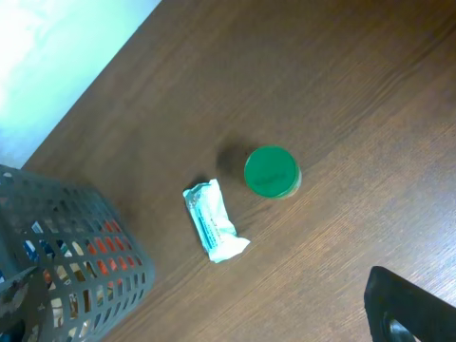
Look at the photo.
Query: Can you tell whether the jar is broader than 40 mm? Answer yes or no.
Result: Yes
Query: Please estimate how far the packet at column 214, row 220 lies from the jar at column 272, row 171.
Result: Approximately 120 mm.
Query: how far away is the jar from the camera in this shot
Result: Its depth is about 389 mm.
